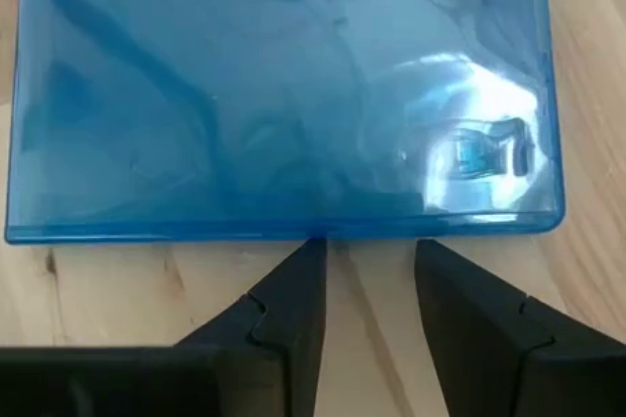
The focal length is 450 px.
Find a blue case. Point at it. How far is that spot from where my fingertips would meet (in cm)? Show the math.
Where the fingertips would meet: pixel (372, 254), depth ≈ 10.9 cm
Blue case: pixel (286, 79), depth ≈ 11.2 cm
Ahead = object depth - fingertip depth = 11.2 - 10.9 = 0.3 cm
Right of the fingertips ≈ -2.1 cm
Down from the fingertips ≈ -4.3 cm
Distance = √(ahead² + right² + down²) = √(0.3² + (-2.1)² + (-4.3)²) = 4.8 cm
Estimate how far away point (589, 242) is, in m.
0.109
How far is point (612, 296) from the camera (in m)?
0.107
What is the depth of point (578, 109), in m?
0.113
